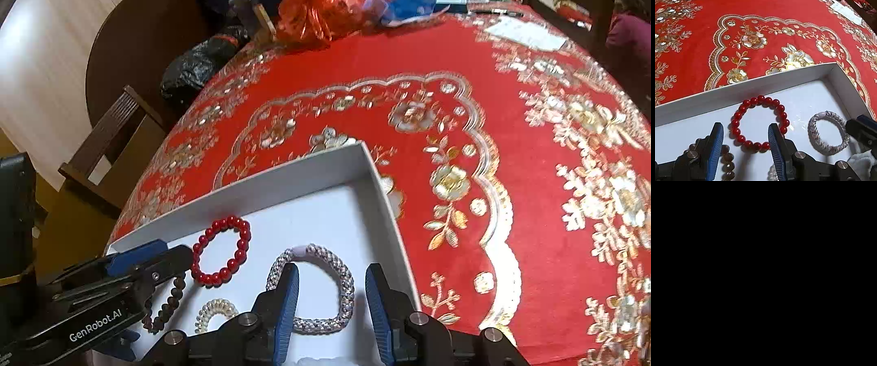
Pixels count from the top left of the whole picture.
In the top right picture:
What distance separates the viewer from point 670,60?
186mm

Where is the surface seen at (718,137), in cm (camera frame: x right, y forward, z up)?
(-3.3, 9.8, -3.4)

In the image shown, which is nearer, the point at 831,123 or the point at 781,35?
the point at 831,123

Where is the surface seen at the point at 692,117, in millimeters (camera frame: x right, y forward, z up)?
(-83, 150, -31)

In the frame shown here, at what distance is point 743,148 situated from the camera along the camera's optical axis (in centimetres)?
14.5

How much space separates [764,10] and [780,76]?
218 mm

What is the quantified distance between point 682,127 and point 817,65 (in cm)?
18.6

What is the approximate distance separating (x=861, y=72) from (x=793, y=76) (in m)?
0.192

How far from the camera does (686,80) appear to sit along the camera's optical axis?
0.175 m

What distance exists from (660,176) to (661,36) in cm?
25.6

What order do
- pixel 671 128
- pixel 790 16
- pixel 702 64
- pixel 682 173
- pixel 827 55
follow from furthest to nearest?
pixel 790 16, pixel 827 55, pixel 702 64, pixel 671 128, pixel 682 173

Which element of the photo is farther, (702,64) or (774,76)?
(702,64)

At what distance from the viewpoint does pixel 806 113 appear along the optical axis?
18.3 centimetres

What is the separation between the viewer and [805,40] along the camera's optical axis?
0.887 feet

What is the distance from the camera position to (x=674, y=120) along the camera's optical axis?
14.0 cm

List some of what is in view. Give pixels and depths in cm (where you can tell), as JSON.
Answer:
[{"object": "brown bead bracelet", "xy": [725, 177]}, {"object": "table", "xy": [770, 13], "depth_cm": 30.4}, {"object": "silver braided bangle", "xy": [828, 136]}, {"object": "shallow white box", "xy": [709, 103], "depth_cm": 14.9}, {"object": "red bead bracelet", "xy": [759, 124]}, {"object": "pale spiral hair tie", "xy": [774, 177]}]

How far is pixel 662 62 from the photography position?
0.596 ft

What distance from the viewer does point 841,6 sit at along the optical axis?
475 millimetres
